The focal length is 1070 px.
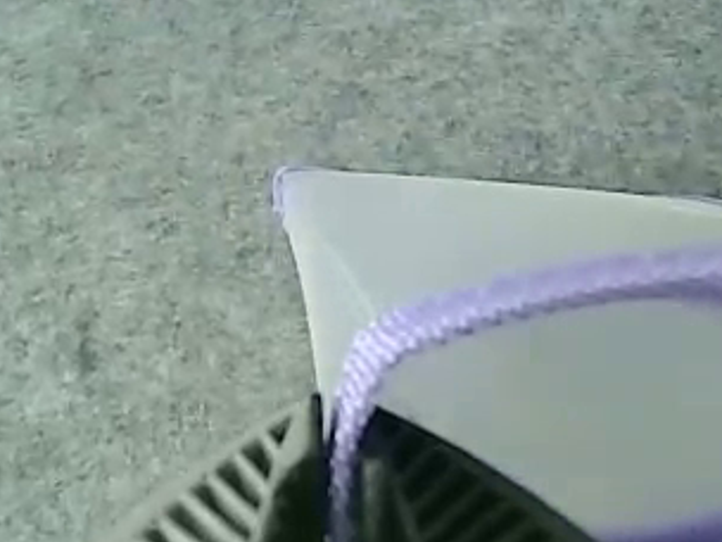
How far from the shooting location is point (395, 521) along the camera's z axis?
0.375 feet

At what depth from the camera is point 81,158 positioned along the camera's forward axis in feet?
1.172

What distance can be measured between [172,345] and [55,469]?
1.86 inches

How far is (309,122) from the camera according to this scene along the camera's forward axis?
357 mm

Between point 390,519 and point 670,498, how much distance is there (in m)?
0.167

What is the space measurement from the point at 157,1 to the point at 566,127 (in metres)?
0.152

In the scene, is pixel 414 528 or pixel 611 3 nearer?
pixel 414 528

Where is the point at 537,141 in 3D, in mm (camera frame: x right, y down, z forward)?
(58, -42, 347)

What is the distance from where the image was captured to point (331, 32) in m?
0.373

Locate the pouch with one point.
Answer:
(606, 324)

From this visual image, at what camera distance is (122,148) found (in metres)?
0.357

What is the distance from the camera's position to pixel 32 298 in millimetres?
335

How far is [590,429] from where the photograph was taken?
27.4cm

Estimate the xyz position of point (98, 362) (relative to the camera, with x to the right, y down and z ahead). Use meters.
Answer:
(-0.078, 0.027, 0.324)

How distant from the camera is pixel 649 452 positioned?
26.9 cm

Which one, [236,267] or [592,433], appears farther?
[236,267]

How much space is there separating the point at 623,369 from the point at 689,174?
8.7cm

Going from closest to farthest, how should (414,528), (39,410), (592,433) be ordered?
(414,528)
(592,433)
(39,410)
